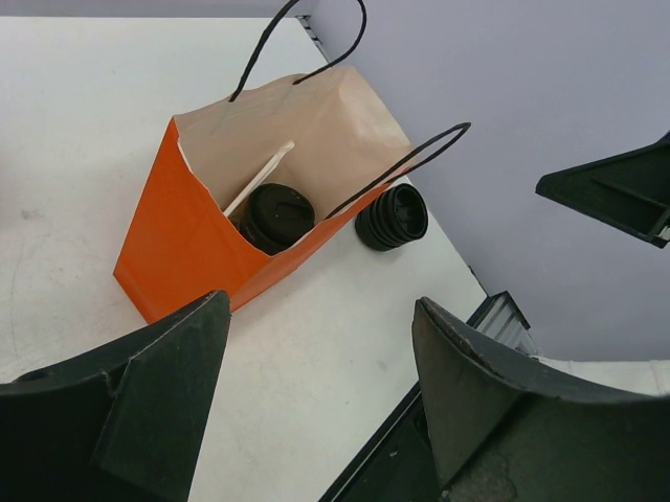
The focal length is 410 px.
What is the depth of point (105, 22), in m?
0.580
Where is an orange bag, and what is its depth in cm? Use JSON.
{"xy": [184, 251], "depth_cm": 31.6}
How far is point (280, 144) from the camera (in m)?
0.455
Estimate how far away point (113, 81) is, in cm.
55.0
